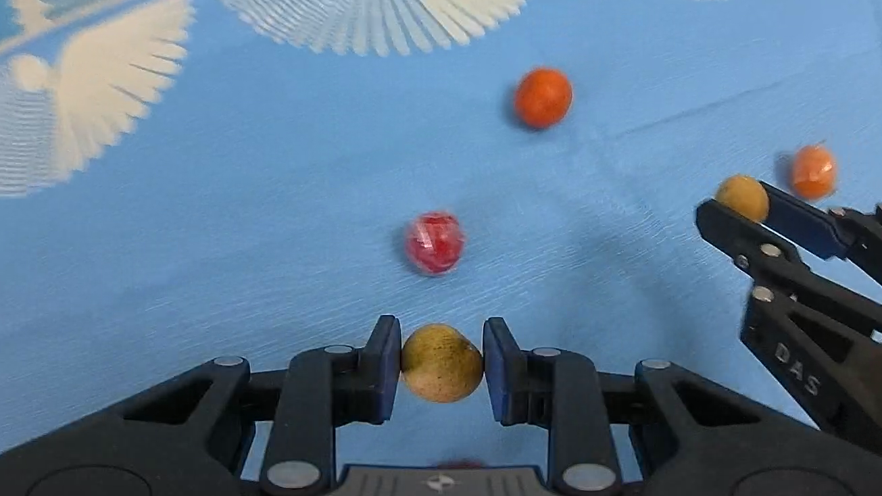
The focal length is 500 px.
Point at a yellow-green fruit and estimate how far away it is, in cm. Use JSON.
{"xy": [442, 363], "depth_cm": 13.9}
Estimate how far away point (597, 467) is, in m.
0.06
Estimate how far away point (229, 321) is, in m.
0.23
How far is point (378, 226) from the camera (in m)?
0.26
